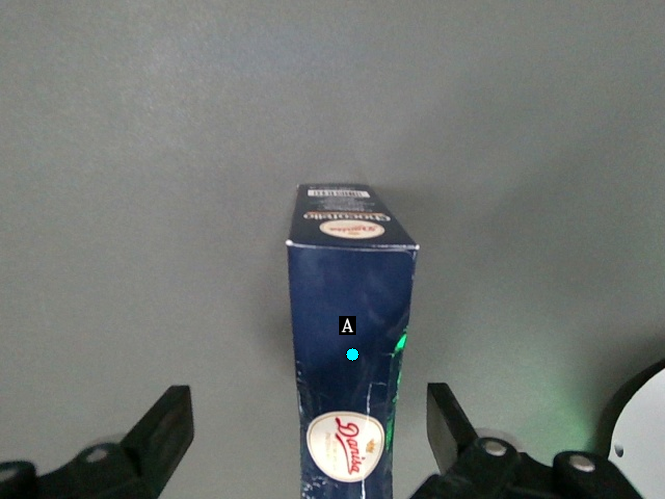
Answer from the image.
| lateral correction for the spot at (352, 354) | 17 millimetres to the right. |
